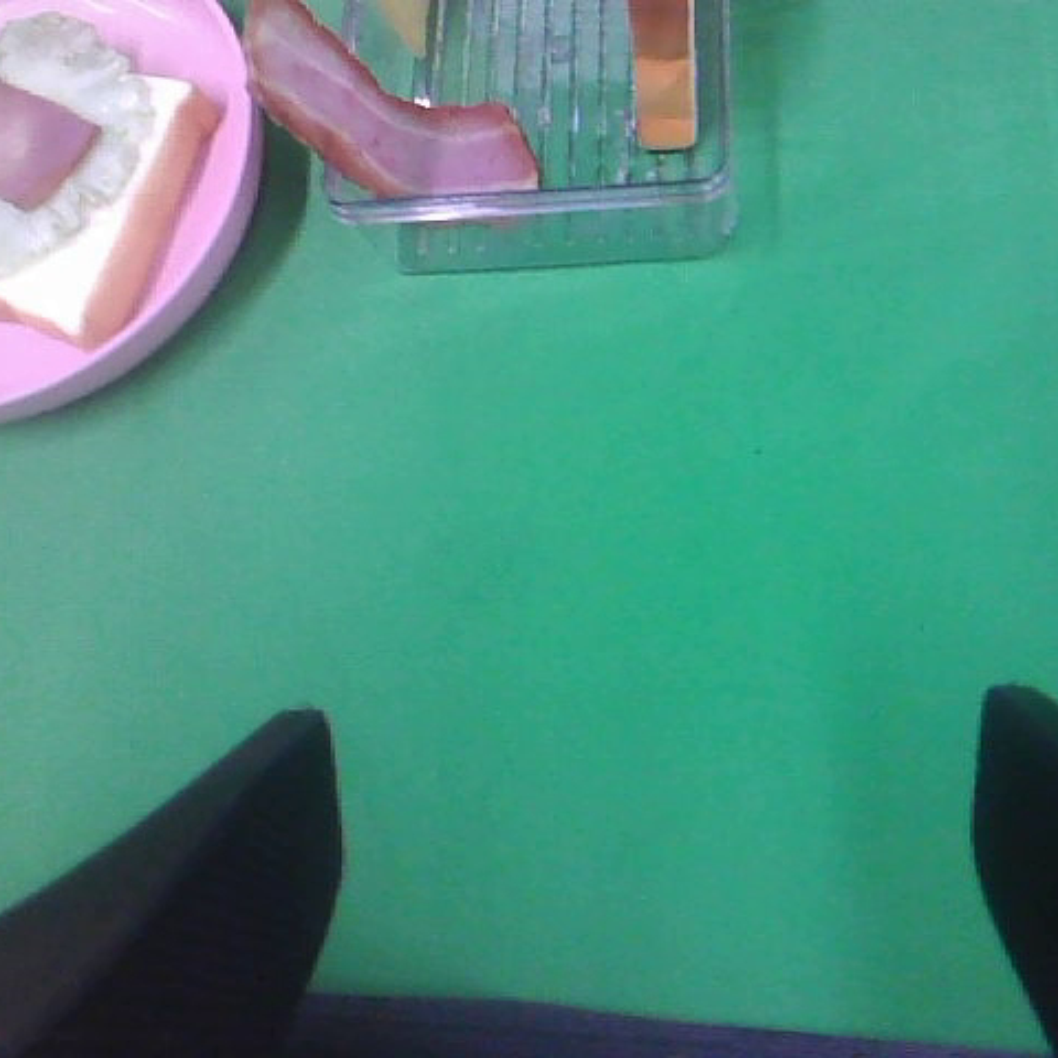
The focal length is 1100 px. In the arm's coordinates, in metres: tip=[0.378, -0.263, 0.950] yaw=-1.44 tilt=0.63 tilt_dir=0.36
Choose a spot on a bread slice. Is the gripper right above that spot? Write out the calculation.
Bread slice: at (80, 292)
Spot straight below the gripper: (745, 767)
Gap right in the picture: about -0.227 m
Gap up in the picture: about 0.162 m
Picture right, in the arm's axes = (cos(yaw), sin(yaw)) = (cos(-1.44), sin(-1.44)) = (0.130, -0.991)
Picture up, in the arm's axes = (-sin(yaw), cos(yaw)) = (0.991, 0.130)
Move = gap right * picture right + gap up * picture up = -0.227 * (0.130, -0.991) + 0.162 * (0.991, 0.130) = (0.131, 0.246) m
New position = tip + move = (0.378, -0.263) + (0.131, 0.246) = (0.509, -0.017) m
Length of the move = sqrt(0.131^2 + 0.246^2) = 0.279 m
Lined up (within 0.02 m)? 0.279 >= 0.02, so no
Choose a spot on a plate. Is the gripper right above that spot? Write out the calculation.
Plate: at (3, 373)
Spot straight below the gripper: (745, 767)
Gap right in the picture: about -0.263 m
Gap up in the picture: about 0.139 m
Picture right, in the arm's axes = (cos(yaw), sin(yaw)) = (cos(-1.44), sin(-1.44)) = (0.130, -0.991)
Picture up, in the arm's axes = (-sin(yaw), cos(yaw)) = (0.991, 0.130)
Move = gap right * picture right + gap up * picture up = -0.263 * (0.130, -0.991) + 0.139 * (0.991, 0.130) = (0.104, 0.279) m
New position = tip + move = (0.378, -0.263) + (0.104, 0.279) = (0.482, 0.016) m
Length of the move = sqrt(0.104^2 + 0.279^2) = 0.298 m
Lined up (within 0.02 m)? 0.298 >= 0.02, so no
